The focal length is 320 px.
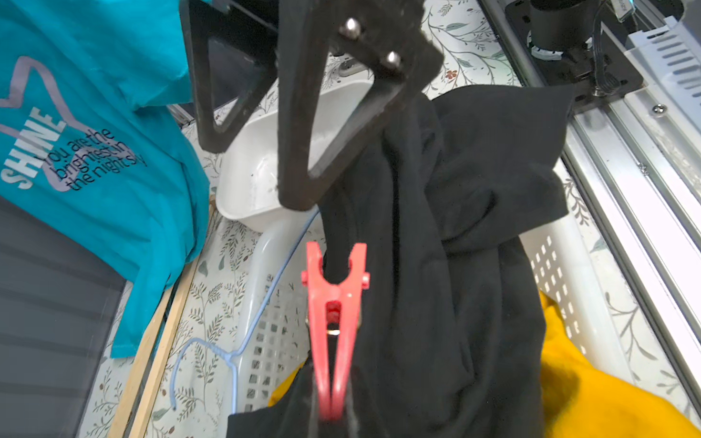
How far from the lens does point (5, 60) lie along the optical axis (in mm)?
287

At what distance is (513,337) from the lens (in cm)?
18.8

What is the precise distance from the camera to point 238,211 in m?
0.434

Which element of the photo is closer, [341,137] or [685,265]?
[341,137]

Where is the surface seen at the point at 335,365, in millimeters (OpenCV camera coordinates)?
(-4, 37, 90)

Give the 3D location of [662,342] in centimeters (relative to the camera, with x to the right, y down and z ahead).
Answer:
(23.1, 8.6, 26.0)

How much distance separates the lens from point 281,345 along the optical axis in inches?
12.10

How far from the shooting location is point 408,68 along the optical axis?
0.118 m

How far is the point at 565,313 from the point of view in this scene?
20.8 cm

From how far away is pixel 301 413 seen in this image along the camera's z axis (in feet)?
0.248

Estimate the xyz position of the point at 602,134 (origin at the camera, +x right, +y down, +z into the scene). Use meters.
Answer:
(0.246, -0.079, 0.329)

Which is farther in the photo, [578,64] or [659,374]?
[578,64]

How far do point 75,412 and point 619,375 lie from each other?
70.0cm

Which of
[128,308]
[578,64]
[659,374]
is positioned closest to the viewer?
[659,374]

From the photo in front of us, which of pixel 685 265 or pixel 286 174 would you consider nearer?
pixel 286 174

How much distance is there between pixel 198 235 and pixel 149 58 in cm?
24.5

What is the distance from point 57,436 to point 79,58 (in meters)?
0.535

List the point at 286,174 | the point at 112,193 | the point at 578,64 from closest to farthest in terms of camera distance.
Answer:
the point at 286,174 → the point at 578,64 → the point at 112,193

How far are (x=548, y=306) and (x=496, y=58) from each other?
330 mm

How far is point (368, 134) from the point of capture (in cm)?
12.7

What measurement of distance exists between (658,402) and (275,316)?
26.0cm

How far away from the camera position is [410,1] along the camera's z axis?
105 millimetres

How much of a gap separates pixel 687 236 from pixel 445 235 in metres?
0.231
